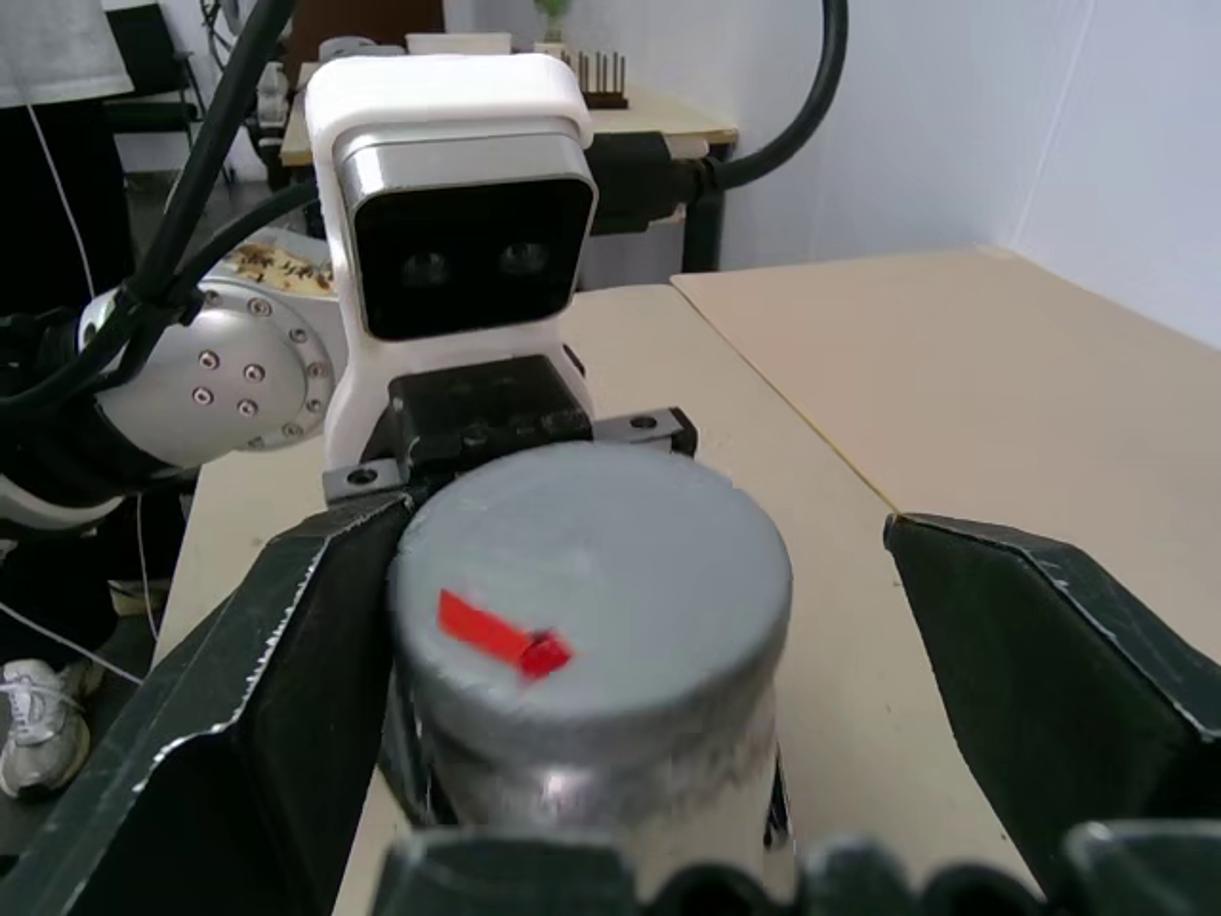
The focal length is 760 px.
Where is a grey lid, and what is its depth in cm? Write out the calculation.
Location: (624, 548)
Edges: (392, 603), (788, 603)
Size in pixels = 788 - 392 = 396 px
Physical size: about 4.4 cm
Depth = focal length * physical size / size in pixels = 760 * 4.4 / 396 = 8.4 cm
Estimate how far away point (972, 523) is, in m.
0.089
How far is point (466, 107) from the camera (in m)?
0.118
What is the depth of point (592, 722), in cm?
6.9
